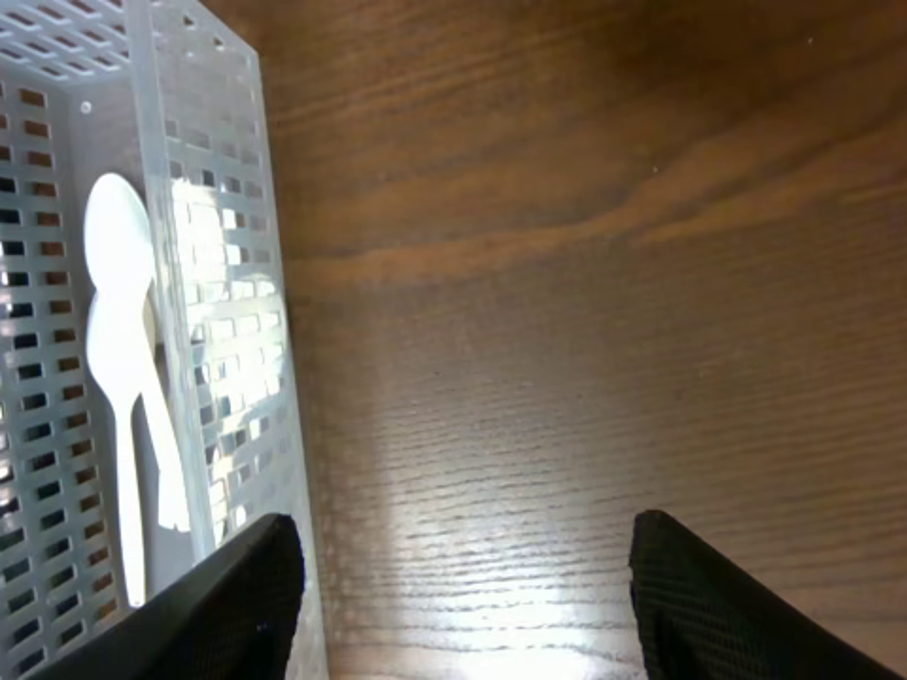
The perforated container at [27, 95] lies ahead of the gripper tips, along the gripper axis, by 233 mm.
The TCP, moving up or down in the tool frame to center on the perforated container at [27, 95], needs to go 56 mm up.
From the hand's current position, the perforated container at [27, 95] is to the left.
